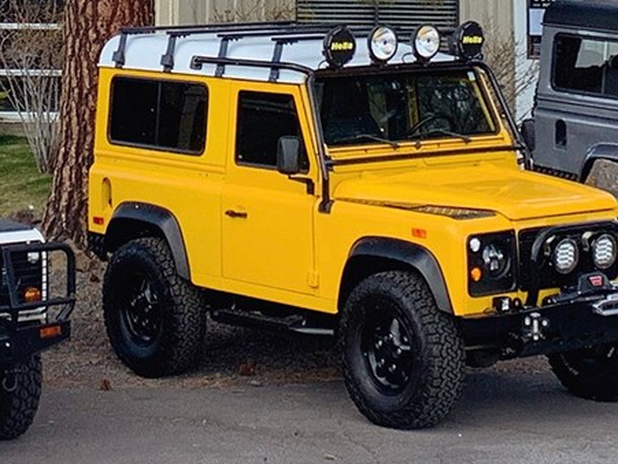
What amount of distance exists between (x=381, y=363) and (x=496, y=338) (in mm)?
755

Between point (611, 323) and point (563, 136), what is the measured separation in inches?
193

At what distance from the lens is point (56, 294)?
13.1m

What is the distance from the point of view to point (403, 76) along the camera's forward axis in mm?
10526

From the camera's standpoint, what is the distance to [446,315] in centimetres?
913

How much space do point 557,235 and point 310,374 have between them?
2330mm

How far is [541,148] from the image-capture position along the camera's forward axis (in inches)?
568

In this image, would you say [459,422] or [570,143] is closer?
[459,422]

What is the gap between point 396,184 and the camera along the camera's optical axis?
33.0 feet

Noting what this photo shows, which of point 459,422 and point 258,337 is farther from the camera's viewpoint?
point 258,337

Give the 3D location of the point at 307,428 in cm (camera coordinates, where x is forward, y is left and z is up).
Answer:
(956, 1, -97)

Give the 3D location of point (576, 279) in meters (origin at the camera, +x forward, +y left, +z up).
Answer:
(9.37, -1.27, -0.22)

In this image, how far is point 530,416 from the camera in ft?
32.5

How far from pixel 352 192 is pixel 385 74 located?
925 mm

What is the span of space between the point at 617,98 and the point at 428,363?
5145 mm

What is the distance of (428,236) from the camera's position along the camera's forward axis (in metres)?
9.10

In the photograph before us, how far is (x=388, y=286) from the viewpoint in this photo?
9309 millimetres

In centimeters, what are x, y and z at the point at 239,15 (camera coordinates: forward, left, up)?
(1968, 72, 222)

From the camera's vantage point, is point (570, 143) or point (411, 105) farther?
point (570, 143)

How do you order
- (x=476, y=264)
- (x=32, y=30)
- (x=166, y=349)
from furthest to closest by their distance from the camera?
(x=32, y=30)
(x=166, y=349)
(x=476, y=264)

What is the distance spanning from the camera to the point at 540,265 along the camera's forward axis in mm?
9224

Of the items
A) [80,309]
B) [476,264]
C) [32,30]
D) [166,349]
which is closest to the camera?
[476,264]

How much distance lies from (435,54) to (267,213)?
1.35 meters
